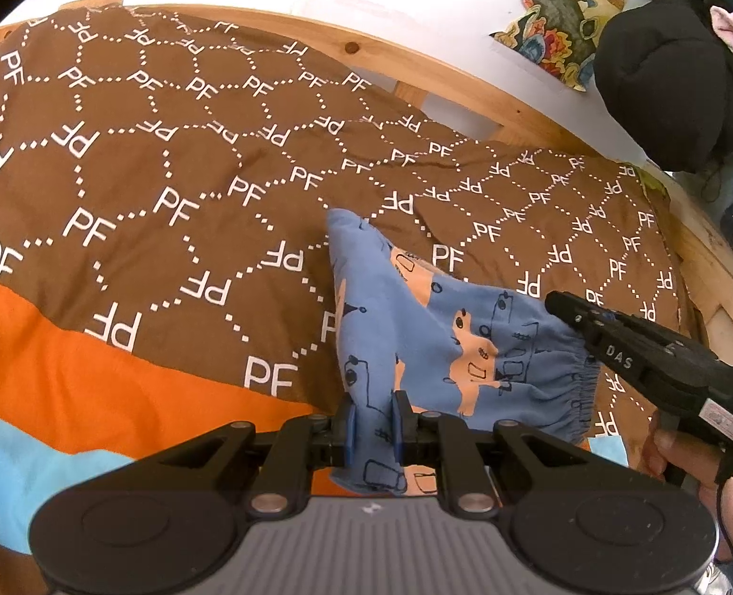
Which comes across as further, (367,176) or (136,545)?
(367,176)

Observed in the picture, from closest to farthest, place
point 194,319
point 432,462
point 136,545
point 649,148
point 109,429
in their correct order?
1. point 136,545
2. point 432,462
3. point 109,429
4. point 194,319
5. point 649,148

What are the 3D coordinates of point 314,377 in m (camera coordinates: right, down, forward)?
(-0.033, 0.050, 0.216)

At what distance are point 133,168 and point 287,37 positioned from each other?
314 mm

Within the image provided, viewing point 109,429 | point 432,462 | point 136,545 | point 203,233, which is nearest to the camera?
point 136,545

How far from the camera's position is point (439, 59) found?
47.4cm

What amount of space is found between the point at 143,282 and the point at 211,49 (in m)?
0.31

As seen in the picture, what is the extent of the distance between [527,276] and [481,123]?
12.11 inches

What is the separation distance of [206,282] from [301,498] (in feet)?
0.65

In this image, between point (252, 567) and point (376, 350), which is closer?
point (252, 567)

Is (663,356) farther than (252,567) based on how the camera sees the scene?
Yes

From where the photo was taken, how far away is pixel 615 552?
35 mm

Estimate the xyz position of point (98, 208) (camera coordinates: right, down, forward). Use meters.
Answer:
(-0.179, -0.062, 0.180)

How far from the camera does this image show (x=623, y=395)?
0.943 feet

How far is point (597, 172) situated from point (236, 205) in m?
0.54

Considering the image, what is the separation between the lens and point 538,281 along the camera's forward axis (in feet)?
1.14

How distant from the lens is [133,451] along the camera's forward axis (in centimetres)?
12.7

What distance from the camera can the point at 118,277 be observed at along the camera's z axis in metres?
0.18

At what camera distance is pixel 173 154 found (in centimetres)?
23.3

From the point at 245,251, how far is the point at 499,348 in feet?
0.65

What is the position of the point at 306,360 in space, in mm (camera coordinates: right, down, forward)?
(-39, 40, 221)

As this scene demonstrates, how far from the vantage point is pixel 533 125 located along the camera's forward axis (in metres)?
0.50

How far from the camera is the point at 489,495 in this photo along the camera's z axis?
2.30 inches
